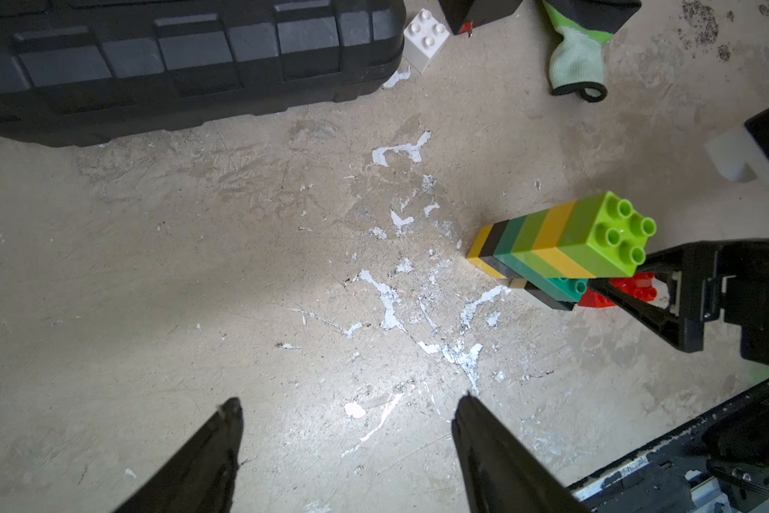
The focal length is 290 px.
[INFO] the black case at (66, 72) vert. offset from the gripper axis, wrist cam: 3.9 in up
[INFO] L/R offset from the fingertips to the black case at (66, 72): 6.1 in left
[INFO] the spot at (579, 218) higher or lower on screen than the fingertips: higher
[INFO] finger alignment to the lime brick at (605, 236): 4.9 in right; 1.2 in up
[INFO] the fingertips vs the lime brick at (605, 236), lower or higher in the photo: lower
